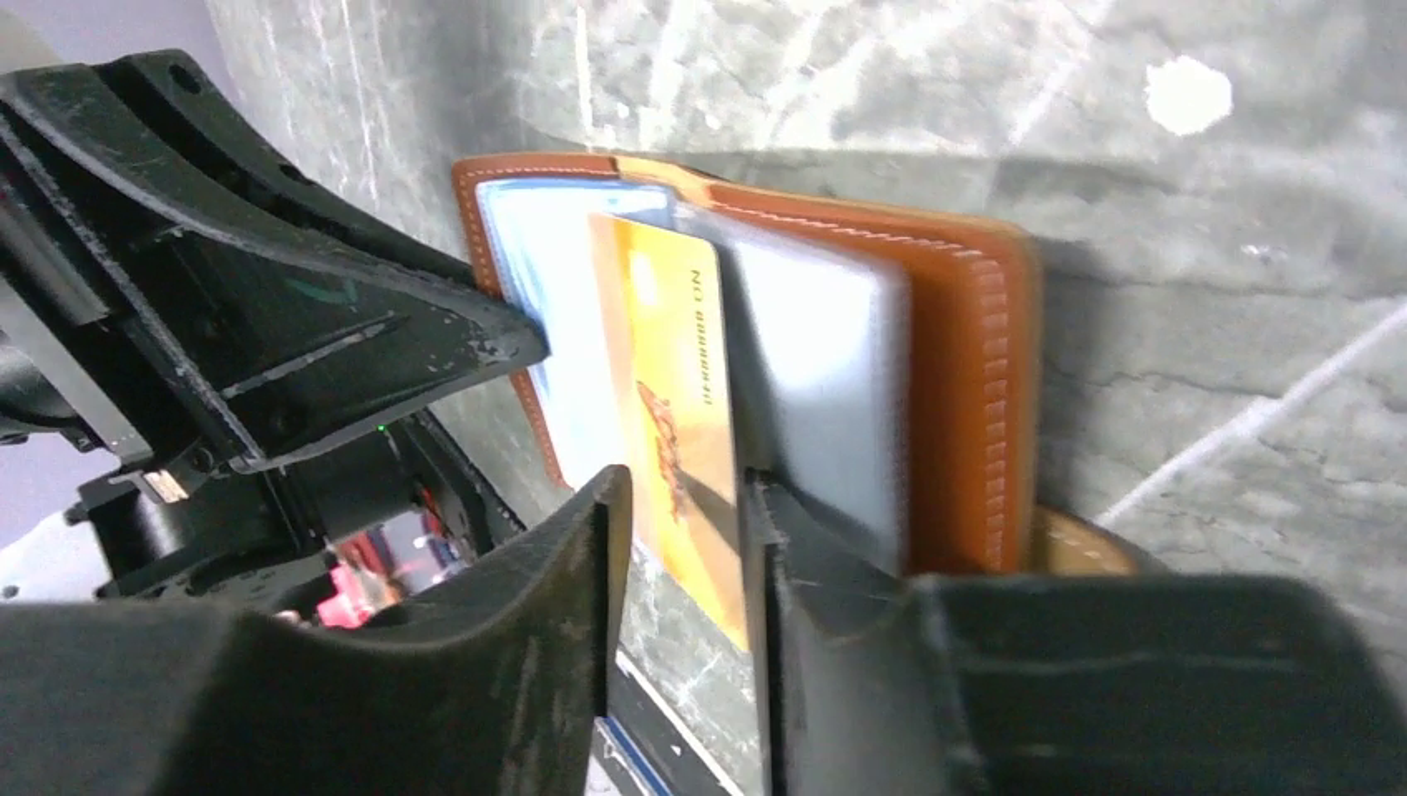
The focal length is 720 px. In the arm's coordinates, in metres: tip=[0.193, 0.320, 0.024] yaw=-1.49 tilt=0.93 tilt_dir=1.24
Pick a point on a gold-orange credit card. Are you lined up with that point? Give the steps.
Gold-orange credit card: at (657, 266)
Spot straight below the gripper: (697, 480)
Gap right in the picture ≈ -0.009 m
Gap up in the picture ≈ 0.044 m
Picture right, in the arm's axes = (cos(yaw), sin(yaw)) = (cos(-1.49), sin(-1.49)) = (0.081, -0.997)
Picture up, in the arm's axes = (-sin(yaw), cos(yaw)) = (0.997, 0.081)
Move = gap right × picture right + gap up × picture up = -0.009 × (0.081, -0.997) + 0.044 × (0.997, 0.081) = (0.043, 0.013) m
Target = tip + move = (0.193, 0.320) + (0.043, 0.013) = (0.236, 0.333) m
Distance to move = √(0.043² + 0.013²) = 0.045 m
Lined up (within 0.02 m)? 0.045 ≥ 0.02, so no
